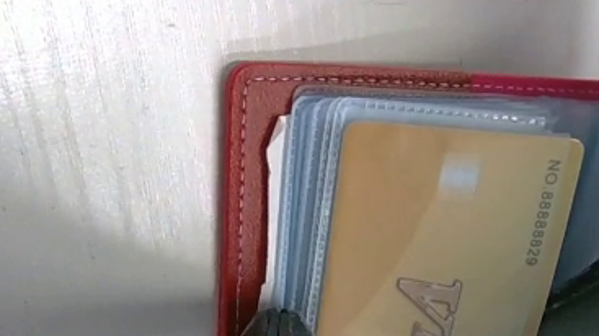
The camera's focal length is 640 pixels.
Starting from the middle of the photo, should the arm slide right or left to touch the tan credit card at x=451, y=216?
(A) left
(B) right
(B) right

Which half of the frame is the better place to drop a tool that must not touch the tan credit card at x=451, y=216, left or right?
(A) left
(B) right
(A) left

